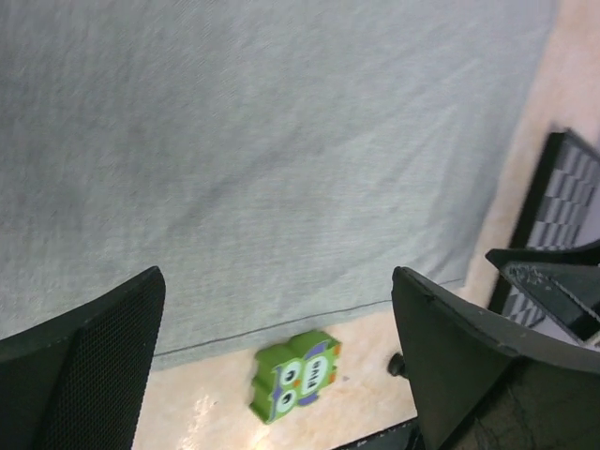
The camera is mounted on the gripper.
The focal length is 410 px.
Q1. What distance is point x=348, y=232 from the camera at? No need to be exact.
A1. 30 centimeters

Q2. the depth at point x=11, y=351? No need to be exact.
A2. 7 centimeters

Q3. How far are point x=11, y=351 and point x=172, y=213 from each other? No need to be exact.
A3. 13 centimeters

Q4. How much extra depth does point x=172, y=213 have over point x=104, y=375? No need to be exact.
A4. 10 centimeters

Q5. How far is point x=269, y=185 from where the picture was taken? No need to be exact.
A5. 23 centimeters

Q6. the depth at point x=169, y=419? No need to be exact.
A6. 23 centimeters

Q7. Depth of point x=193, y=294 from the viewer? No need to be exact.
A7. 22 centimeters

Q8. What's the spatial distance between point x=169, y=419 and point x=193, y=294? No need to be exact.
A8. 8 centimeters

